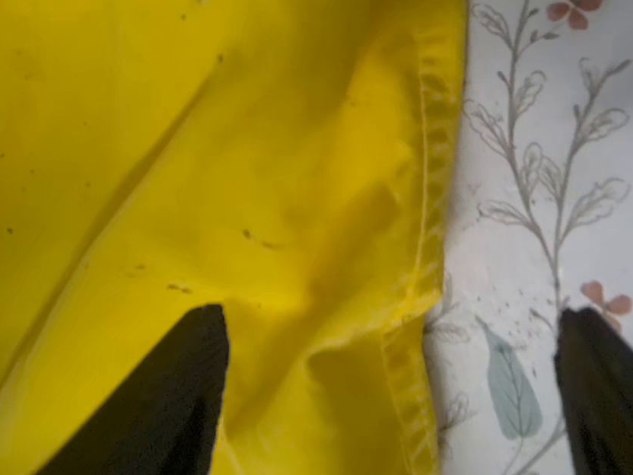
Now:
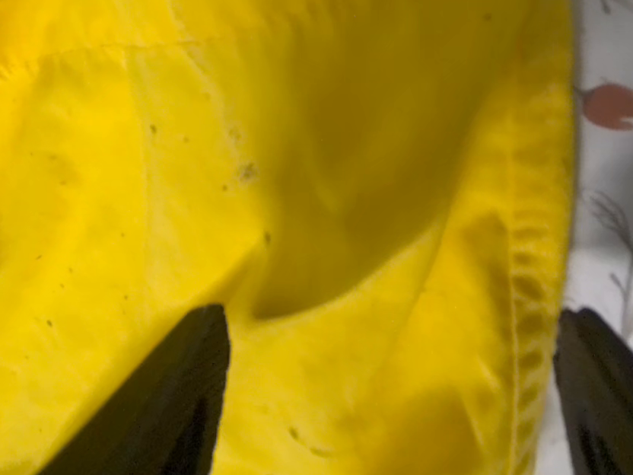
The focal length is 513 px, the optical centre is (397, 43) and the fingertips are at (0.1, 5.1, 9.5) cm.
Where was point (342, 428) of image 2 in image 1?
[287, 221]
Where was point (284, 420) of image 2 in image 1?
[238, 224]
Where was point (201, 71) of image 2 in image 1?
out of view
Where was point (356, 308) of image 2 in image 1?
[297, 101]
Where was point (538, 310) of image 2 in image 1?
[442, 99]
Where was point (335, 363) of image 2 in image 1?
[279, 156]
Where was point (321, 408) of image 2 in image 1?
[269, 203]
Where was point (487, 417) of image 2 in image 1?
[403, 181]
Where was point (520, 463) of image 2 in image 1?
[430, 217]
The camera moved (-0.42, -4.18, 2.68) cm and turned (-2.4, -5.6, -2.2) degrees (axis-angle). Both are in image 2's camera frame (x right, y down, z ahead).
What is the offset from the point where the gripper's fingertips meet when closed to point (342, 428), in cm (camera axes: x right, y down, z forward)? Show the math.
In image 1: (287, 221)
Lens distortion: small
With the camera's turn undone = (287, 221) rotated by (2.4, 5.6, 2.2) degrees = (334, 191)
Disparity in y = 191 - 428 = -237 px
Pixels from centre = 191 - 43 = 148 px
Depth = (focal length × move down - pixels from centre × move ahead) / disparity = (513 × (-4.18) - 148 × 2.68) / (-237) = (-2144.34 - 396.64) / (-237) = -2540.98 / (-237) = 10.7 cm
Right of the camera ≈ -1.1 cm
Down from the camera ≈ 7.5 cm
Offset = (right, down, depth) - fingertips = (-1.1, 7.5, 10.7) - (0.1, 5.1, 9.5) = (-1.2, 2.4, 1.2) cm
Would closing now pinch that exact spot? no
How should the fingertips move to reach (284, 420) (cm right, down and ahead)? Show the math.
In image 1: (238, 224)
Lens distortion: small
With the camera's turn undone = (238, 224) rotated by (2.4, 5.6, 2.2) degrees = (287, 191)
Disparity in y = 191 - 420 = -229 px
Pixels from centre = 191 - 43 = 148 px
Depth = (focal length × move down - pixels from centre × move ahead) / disparity = (513 × (-4.18) - 148 × 2.68) / (-229) = (-2144.34 - 396.64) / (-229) = -2540.98 / (-229) = 11.1 cm
Right of the camera ≈ -2.4 cm
Down from the camera ≈ 7.6 cm
Offset = (right, down, depth) - fingertips = (-2.4, 7.6, 11.1) - (0.1, 5.1, 9.5) = (-2.5, 2.5, 1.6) cm
Would closing now pinch that exact spot? no
